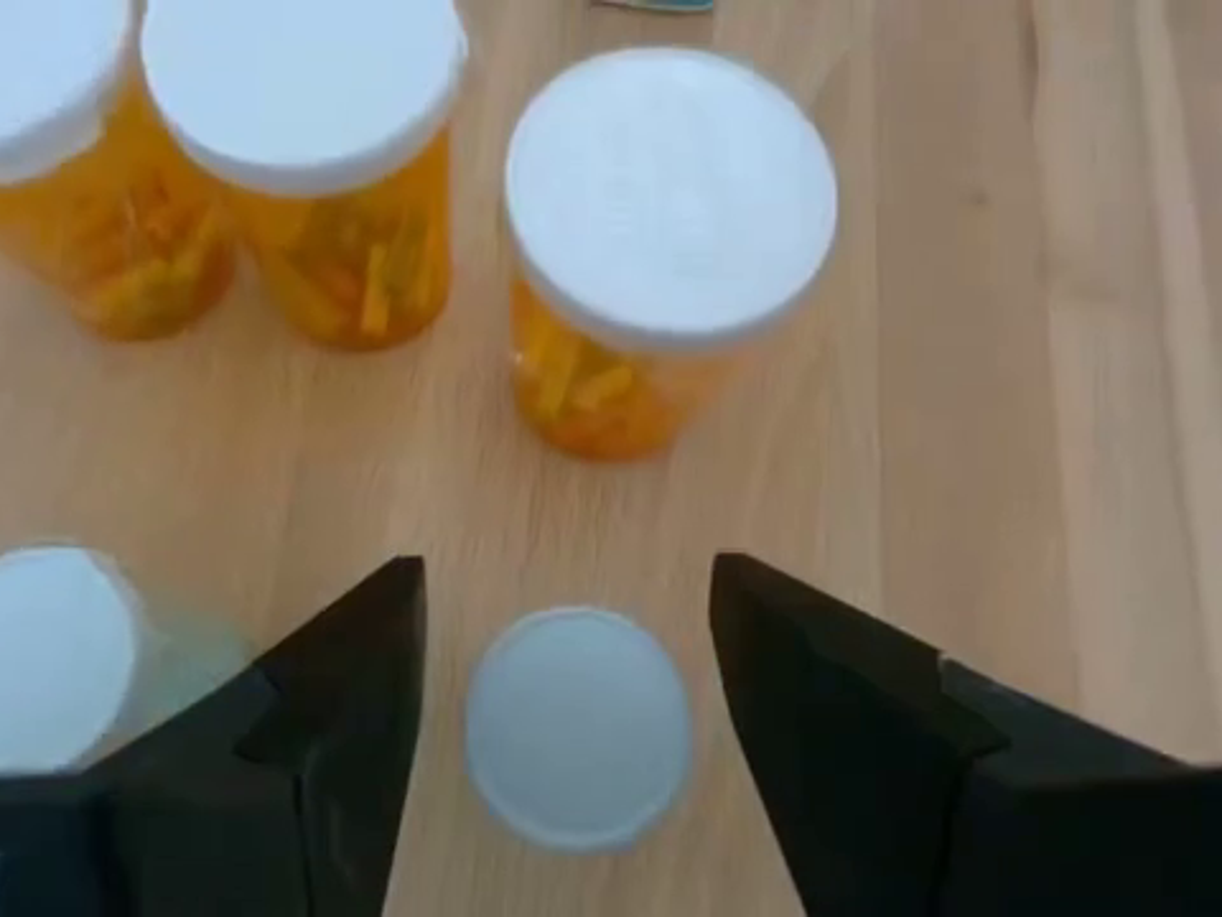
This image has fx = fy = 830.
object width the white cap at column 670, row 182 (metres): 0.04
